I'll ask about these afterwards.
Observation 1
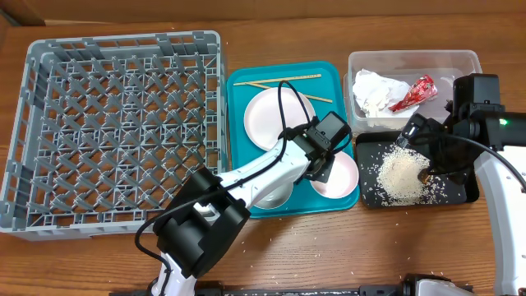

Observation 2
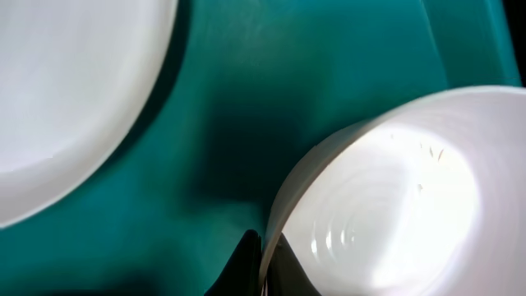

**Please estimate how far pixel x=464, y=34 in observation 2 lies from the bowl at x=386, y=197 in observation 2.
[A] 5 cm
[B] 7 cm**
[B] 7 cm

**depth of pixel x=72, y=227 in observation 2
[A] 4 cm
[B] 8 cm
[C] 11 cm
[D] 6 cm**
[C] 11 cm

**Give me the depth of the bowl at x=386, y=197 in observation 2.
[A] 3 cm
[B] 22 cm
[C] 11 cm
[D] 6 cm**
[C] 11 cm

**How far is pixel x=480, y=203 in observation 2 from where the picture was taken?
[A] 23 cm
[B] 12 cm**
[B] 12 cm

